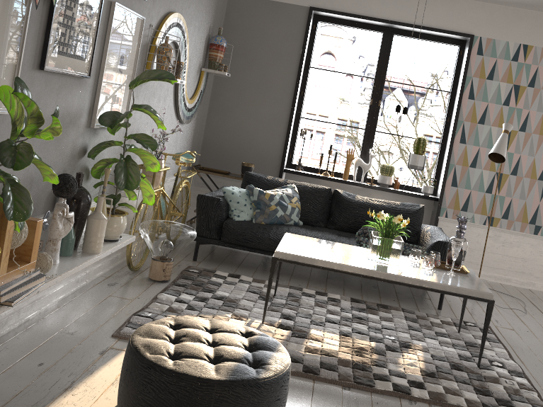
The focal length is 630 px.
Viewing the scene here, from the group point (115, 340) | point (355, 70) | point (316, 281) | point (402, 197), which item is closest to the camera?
point (115, 340)

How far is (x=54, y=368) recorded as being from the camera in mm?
3149

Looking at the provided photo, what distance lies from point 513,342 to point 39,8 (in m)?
4.01

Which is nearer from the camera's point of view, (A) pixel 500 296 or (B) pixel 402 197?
(A) pixel 500 296

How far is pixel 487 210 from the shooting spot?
269 inches

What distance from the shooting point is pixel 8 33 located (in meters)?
2.81

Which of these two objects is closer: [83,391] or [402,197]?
[83,391]

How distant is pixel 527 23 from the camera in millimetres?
6529

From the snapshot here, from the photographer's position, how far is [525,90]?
662cm

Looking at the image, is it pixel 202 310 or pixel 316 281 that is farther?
pixel 316 281

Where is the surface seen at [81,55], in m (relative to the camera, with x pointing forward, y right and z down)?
(3.57, -1.09, -0.84)

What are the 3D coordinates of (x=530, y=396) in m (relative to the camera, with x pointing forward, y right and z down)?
(3.74, 1.53, 1.13)

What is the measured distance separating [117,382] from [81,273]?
4.72ft

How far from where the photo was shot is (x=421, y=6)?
6.64m

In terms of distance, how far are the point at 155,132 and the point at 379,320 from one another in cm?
240

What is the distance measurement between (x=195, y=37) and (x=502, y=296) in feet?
13.0

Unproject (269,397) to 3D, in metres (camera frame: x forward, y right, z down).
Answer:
(2.63, -0.01, 0.78)

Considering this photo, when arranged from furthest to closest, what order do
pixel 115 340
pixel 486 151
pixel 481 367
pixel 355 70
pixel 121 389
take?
pixel 355 70
pixel 486 151
pixel 481 367
pixel 115 340
pixel 121 389

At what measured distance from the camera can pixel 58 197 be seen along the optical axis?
3.76 metres

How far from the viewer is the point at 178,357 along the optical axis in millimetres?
2688

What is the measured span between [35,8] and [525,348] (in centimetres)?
402

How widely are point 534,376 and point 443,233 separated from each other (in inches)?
68.1

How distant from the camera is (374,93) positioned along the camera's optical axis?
23.0ft
